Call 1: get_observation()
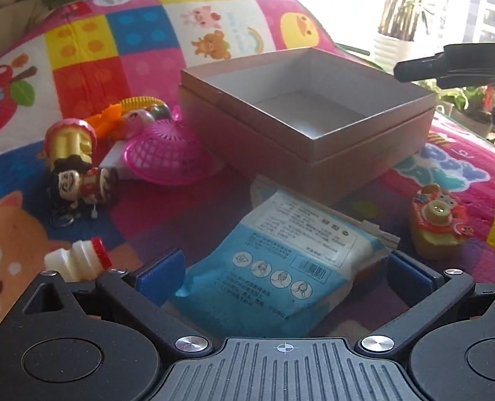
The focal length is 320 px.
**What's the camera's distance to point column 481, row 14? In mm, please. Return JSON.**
{"value_mm": 1203}

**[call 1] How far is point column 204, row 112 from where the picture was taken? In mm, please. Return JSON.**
{"value_mm": 286}

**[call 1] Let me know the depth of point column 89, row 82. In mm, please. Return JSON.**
{"value_mm": 346}

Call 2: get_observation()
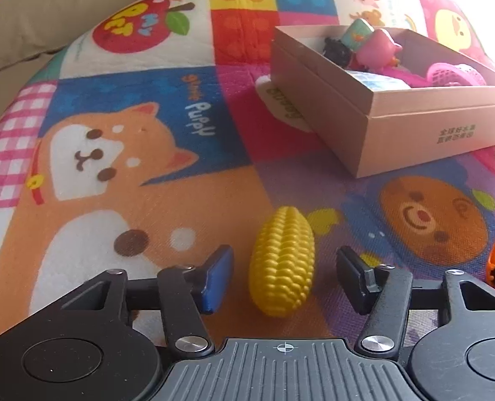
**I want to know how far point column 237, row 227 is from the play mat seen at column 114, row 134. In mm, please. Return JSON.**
{"value_mm": 164}

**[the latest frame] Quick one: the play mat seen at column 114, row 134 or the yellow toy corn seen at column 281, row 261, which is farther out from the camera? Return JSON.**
{"value": "play mat"}

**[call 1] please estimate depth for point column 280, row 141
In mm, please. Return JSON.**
{"value_mm": 210}

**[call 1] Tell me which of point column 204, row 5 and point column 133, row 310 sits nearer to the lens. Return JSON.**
{"value": "point column 133, row 310"}

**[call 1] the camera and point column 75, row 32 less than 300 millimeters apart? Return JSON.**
{"value": false}

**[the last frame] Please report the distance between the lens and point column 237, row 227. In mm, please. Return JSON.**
{"value_mm": 192}

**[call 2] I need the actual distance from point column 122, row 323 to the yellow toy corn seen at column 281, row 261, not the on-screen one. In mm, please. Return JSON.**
{"value_mm": 72}

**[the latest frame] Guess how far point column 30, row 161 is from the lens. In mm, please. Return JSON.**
{"value_mm": 238}

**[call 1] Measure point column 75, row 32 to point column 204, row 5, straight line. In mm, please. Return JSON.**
{"value_mm": 231}

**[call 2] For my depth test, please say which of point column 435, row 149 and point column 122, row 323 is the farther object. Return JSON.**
{"value": "point column 435, row 149"}

